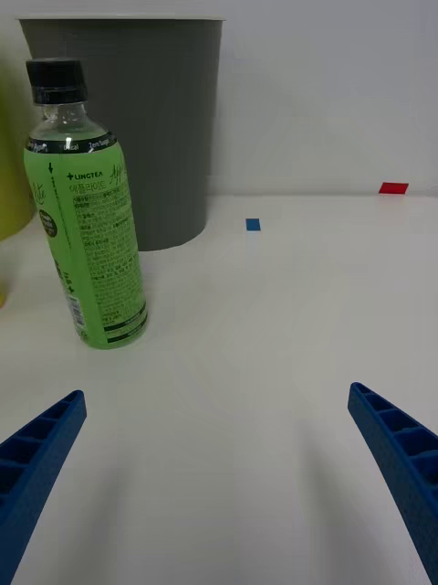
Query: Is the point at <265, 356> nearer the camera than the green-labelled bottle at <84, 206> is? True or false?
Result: false
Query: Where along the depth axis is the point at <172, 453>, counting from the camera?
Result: The camera's distance to the point at <172, 453> comes out to 9 inches.
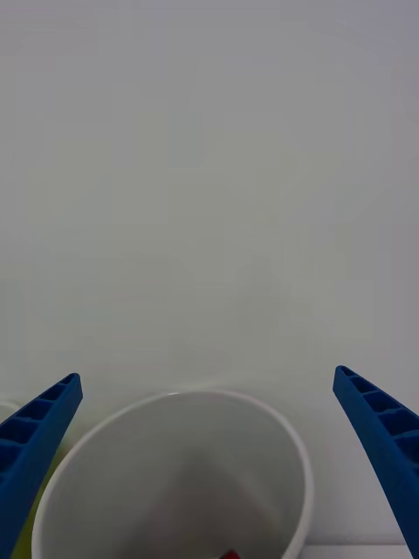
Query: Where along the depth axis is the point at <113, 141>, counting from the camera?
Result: The camera's distance to the point at <113, 141> comes out to 11 inches.
